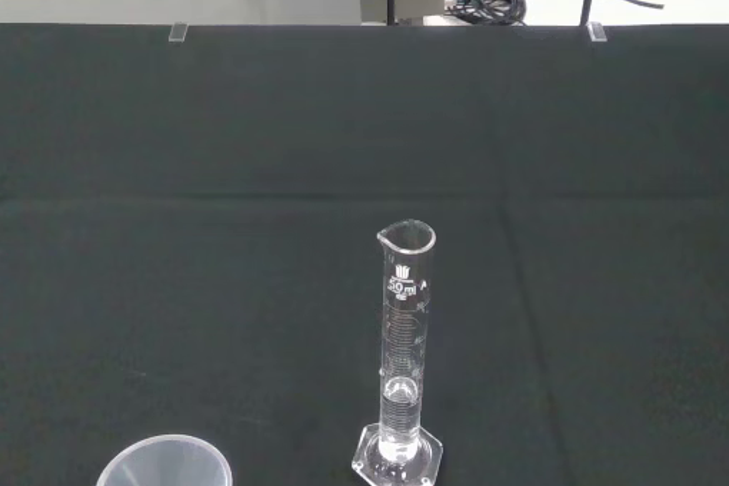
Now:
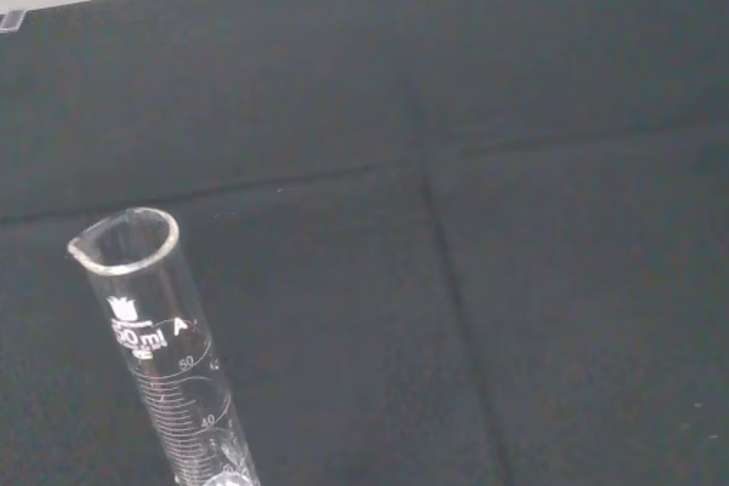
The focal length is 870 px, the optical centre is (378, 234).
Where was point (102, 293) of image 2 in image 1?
[391, 261]
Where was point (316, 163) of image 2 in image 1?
[425, 185]
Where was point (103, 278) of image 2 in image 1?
[398, 254]
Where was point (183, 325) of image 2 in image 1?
[425, 285]
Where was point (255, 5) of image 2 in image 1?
[375, 48]
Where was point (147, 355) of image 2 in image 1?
[404, 298]
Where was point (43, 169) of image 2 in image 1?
[222, 157]
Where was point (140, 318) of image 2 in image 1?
[409, 277]
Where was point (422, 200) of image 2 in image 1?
[502, 225]
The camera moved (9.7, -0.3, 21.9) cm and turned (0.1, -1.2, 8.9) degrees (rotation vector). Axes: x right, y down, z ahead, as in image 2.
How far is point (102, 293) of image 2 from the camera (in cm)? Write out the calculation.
Same point in image 1: (391, 261)
Lens distortion: small
With the camera's turn undone = (391, 261) rotated by (-0.1, 1.2, -8.9) degrees = (413, 259)
Disparity in x = 413 - 102 = 311 px
Pixels from centre = 413 - 378 = 35 px
Depth = (focal length * move right - pixels from centre * move ahead) / disparity = (870 * 9.7 - 35 * 21.9) / 311 = (8439 - 766.5) / 311 = 7672.5 / 311 = 24.7 cm
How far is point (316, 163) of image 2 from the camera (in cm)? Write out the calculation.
Same point in image 1: (425, 185)
Lens distortion: small
With the camera's turn undone = (425, 185) rotated by (-0.1, 1.2, -8.9) degrees = (435, 178)
Disparity in x = 435 - 316 = 119 px
Pixels from centre = 435 - 378 = 57 px
Depth = (focal length * move right - pixels from centre * move ahead) / disparity = (870 * 9.7 - 57 * 21.9) / 119 = (8439 - 1248.3) / 119 = 7190.7 / 119 = 60.4 cm
